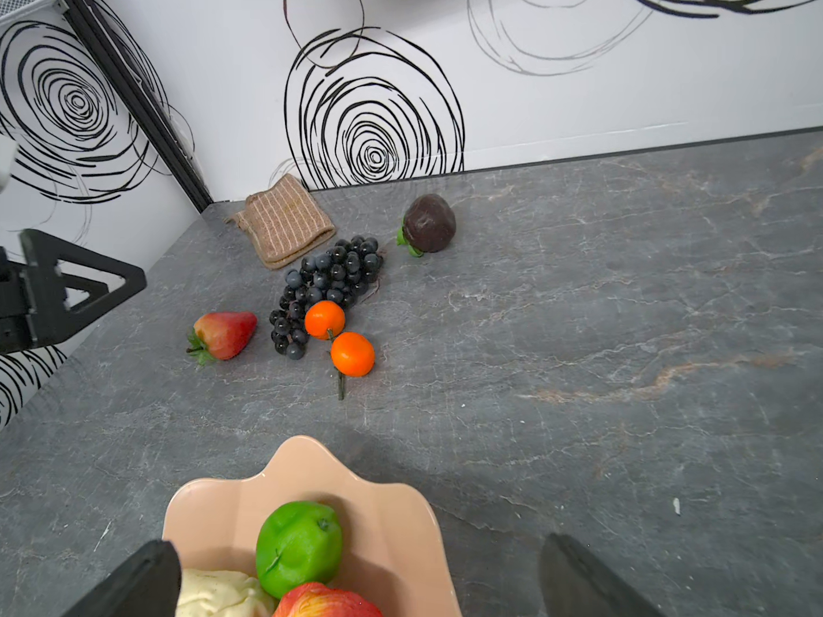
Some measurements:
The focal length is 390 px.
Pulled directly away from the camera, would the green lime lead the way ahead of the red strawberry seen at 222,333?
No

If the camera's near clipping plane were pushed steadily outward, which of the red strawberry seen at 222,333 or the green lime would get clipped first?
The green lime

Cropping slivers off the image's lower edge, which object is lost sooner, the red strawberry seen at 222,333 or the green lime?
The green lime

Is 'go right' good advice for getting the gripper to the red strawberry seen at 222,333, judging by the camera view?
No

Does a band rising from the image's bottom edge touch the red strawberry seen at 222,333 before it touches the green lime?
No

